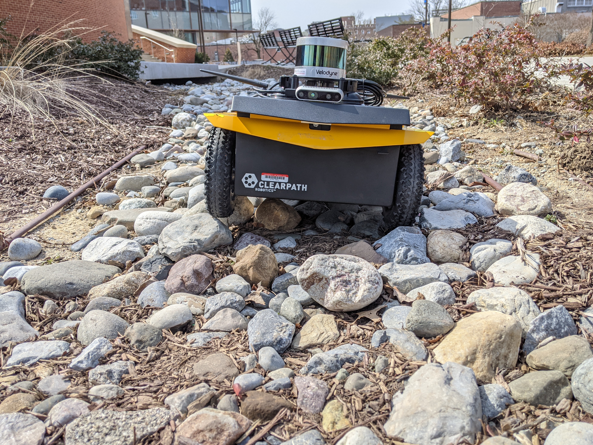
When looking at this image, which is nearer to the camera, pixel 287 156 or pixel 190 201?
pixel 287 156

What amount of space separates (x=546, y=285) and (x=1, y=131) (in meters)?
5.56

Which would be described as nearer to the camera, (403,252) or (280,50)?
(403,252)

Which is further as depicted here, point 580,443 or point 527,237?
point 527,237

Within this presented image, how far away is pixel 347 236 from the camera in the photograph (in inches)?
117

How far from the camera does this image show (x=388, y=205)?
2.71 meters

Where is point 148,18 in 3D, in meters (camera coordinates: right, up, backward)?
(-9.66, 13.31, -29.03)

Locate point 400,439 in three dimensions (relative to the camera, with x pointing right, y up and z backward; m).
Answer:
(0.33, -0.69, -1.41)

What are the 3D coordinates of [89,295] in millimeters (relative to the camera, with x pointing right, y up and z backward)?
(-1075, -381, -2311)

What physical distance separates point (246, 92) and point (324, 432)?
8016mm

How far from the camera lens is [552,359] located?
1.66m

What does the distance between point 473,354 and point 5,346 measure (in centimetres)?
193

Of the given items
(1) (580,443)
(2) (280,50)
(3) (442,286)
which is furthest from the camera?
(2) (280,50)

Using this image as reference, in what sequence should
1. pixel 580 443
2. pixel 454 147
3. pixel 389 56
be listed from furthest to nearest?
pixel 389 56 > pixel 454 147 > pixel 580 443

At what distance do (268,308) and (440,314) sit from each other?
77 centimetres

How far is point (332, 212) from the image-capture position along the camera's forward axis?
10.7 ft

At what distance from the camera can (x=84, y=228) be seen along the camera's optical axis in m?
3.38

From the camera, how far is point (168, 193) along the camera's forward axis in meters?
3.91

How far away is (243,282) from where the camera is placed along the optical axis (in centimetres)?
229

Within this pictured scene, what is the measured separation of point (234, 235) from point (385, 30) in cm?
4566

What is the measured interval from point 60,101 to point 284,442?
626 cm

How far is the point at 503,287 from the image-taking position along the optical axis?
6.88 ft

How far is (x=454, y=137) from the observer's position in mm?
5397
